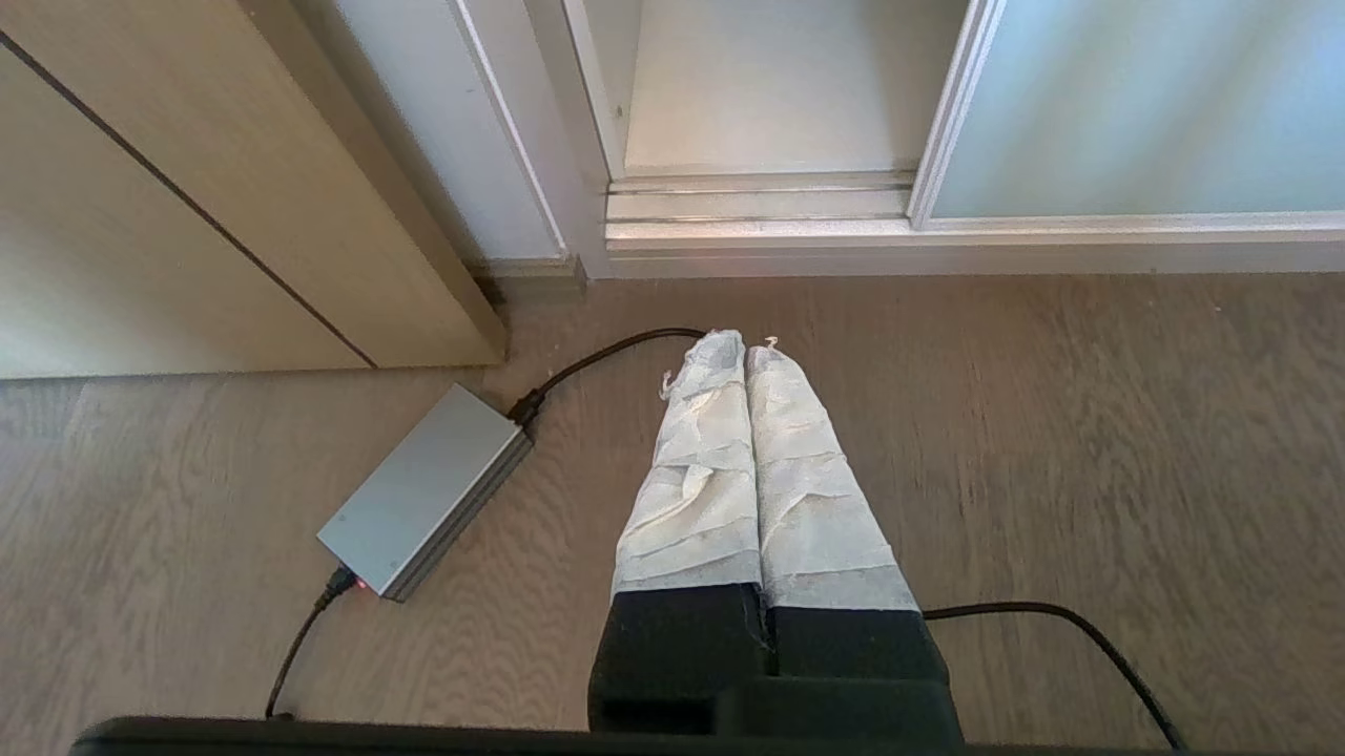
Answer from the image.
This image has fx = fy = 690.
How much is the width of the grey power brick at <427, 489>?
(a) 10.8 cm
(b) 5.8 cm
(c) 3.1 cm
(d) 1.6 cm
a
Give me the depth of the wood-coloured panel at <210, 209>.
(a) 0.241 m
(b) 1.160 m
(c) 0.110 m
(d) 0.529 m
d
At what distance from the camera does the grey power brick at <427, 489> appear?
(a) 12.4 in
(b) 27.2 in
b
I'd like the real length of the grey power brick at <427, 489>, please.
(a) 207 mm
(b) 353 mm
a
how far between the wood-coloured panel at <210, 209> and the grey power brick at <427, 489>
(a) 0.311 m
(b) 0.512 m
a
